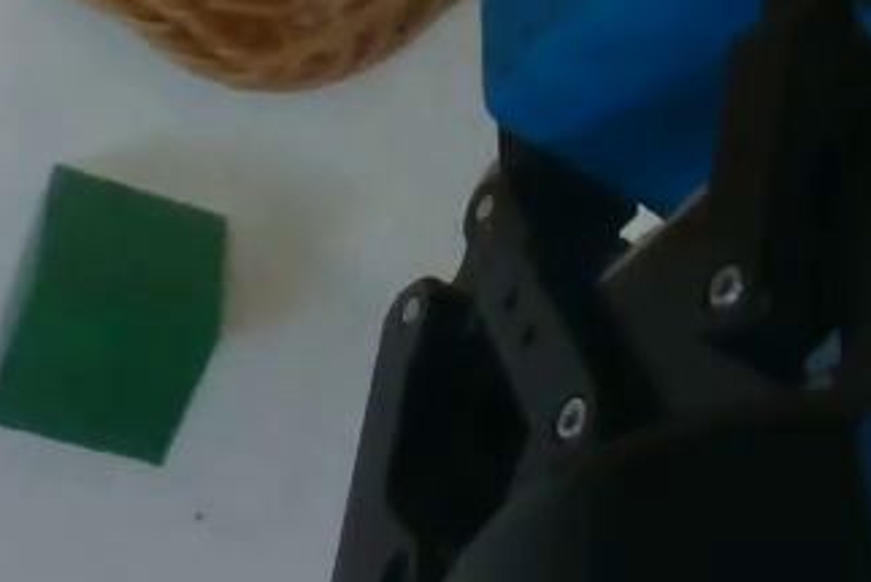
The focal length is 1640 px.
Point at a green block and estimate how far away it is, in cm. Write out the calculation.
Position in the image: (117, 301)
Endpoints: (75, 443), (153, 195)
Span in pixels = √((153 − 75)² + (443 − 195)²) = 260 px
Physical span ≈ 6.8 cm
Depth = focal length × physical span / span in pixels = 1640 × 6.8 / 260 = 42.9 cm
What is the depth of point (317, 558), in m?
0.53
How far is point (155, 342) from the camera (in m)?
0.41
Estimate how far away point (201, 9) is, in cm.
35.0
